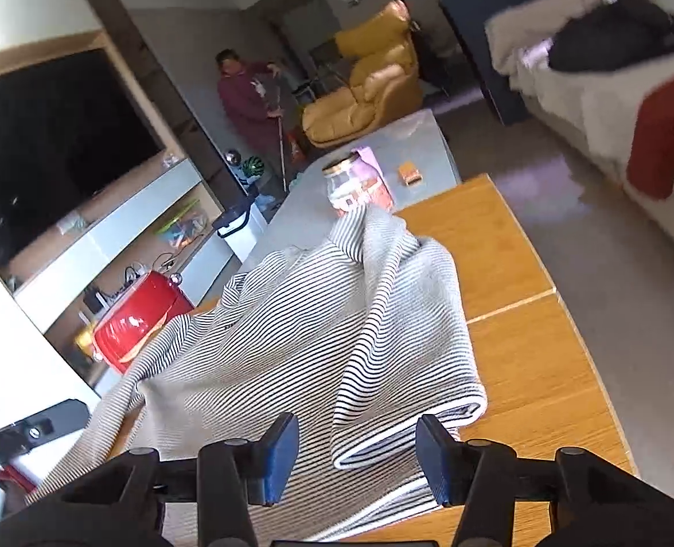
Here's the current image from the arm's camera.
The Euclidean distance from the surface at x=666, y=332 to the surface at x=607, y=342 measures fifteen centimetres.
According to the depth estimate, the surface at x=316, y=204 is one hundred thirty-four centimetres from the camera.
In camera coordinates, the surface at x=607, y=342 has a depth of eighty centimetres.
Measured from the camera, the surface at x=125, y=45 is two hundred fifty-three centimetres away.
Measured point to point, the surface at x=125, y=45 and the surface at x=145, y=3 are one hundred one centimetres apart.
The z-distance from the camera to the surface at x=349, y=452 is twenty-two centimetres.
